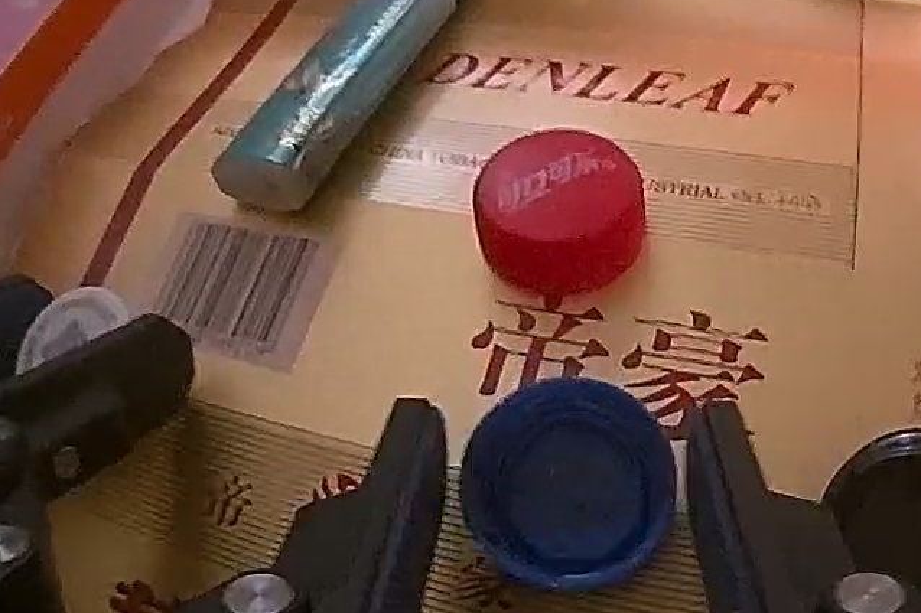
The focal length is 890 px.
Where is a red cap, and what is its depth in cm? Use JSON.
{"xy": [560, 199], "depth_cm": 14.9}
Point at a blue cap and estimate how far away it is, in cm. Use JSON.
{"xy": [569, 472], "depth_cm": 11.8}
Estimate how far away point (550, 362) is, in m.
0.145
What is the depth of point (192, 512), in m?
0.134
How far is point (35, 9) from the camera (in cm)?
24.8
